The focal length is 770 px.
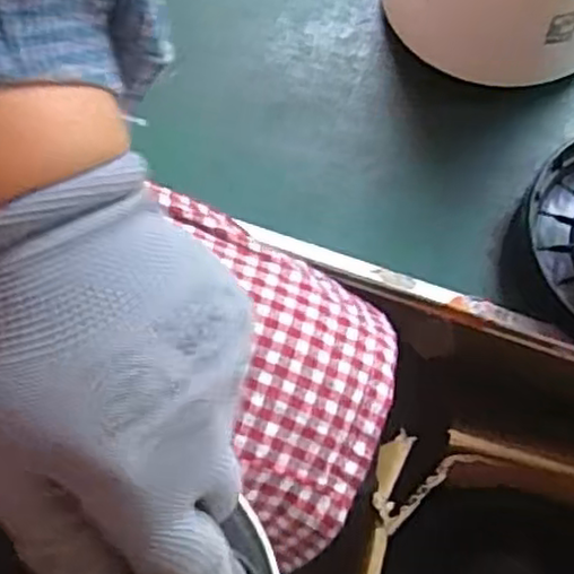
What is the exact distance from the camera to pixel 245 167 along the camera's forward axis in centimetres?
46.2

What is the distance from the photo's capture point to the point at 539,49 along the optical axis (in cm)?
42.7

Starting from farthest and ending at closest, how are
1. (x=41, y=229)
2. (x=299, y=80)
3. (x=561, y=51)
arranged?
1. (x=299, y=80)
2. (x=561, y=51)
3. (x=41, y=229)

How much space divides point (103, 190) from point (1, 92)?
36mm

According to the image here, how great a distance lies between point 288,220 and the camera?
1.462 feet

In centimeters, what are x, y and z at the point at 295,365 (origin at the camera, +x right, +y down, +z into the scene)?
(0.4, 3.5, 34.9)

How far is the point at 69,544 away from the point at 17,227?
0.282 feet

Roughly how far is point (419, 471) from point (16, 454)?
0.28 metres

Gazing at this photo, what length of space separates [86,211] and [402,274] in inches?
9.89

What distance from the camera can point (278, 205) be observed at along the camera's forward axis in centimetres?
45.0

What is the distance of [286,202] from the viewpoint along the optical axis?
0.45 m

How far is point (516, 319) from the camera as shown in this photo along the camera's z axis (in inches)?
16.35

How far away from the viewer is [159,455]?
19.9cm

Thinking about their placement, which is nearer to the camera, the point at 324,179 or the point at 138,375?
the point at 138,375

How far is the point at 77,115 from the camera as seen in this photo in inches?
8.20

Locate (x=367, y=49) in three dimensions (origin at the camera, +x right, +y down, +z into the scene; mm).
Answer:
(52, -152, 489)

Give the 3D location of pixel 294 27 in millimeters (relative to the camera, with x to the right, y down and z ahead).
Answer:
(5, -170, 501)

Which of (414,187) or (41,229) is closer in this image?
(41,229)

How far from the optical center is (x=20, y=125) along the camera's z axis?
199 millimetres

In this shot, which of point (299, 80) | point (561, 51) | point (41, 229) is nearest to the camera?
point (41, 229)

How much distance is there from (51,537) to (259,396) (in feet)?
0.46

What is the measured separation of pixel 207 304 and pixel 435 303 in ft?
0.75

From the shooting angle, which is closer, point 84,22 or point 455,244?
point 84,22
